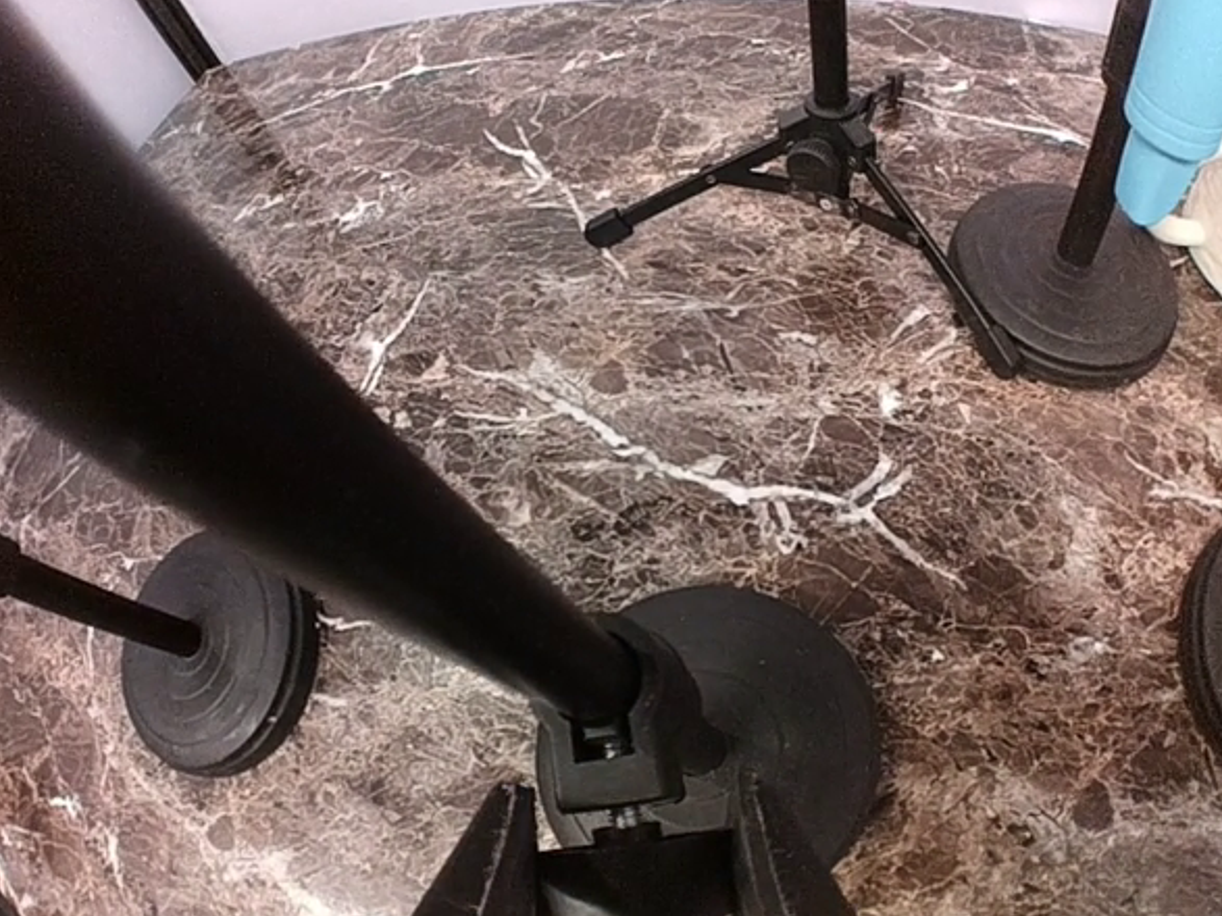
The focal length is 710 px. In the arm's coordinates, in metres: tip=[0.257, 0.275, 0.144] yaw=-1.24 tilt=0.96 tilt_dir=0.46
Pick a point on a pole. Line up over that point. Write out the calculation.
Pole: at (130, 336)
Going straight down, the gripper lands at: (632, 812)
Offset right in the image ≈ -0.013 m
Offset up in the image ≈ 0.024 m
Image right, in the arm's axes = (cos(yaw), sin(yaw)) = (cos(-1.24), sin(-1.24)) = (0.325, -0.946)
Image up, in the arm's axes = (-sin(yaw), cos(yaw)) = (0.946, 0.325)
Move = offset right · image right + offset up · image up = -0.013 · (0.325, -0.946) + 0.024 · (0.946, 0.325) = (0.018, 0.020) m
New position = tip + move = (0.257, 0.275) + (0.018, 0.020) = (0.275, 0.295) m
Length of the move = √(0.018² + 0.020²) = 0.027 m
Lined up to begin with (within 0.02 m)? 0.027 ≥ 0.02, so no
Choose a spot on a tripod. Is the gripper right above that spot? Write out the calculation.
Tripod: at (823, 142)
Going straight down, the gripper lands at: (632, 812)
Offset right in the image ≈ 0.065 m
Offset up in the image ≈ 0.233 m
Image right, in the arm's axes = (cos(yaw), sin(yaw)) = (cos(-1.24), sin(-1.24)) = (0.325, -0.946)
Image up, in the arm's axes = (-sin(yaw), cos(yaw)) = (0.946, 0.325)
Move = offset right · image right + offset up · image up = 0.065 · (0.325, -0.946) + 0.233 · (0.946, 0.325) = (0.242, 0.014) m
New position = tip + move = (0.257, 0.275) + (0.242, 0.014) = (0.499, 0.289) m
Length of the move = √(0.242² + 0.014²) = 0.242 m
Lined up (within 0.02 m)? 0.242 ≥ 0.02, so no
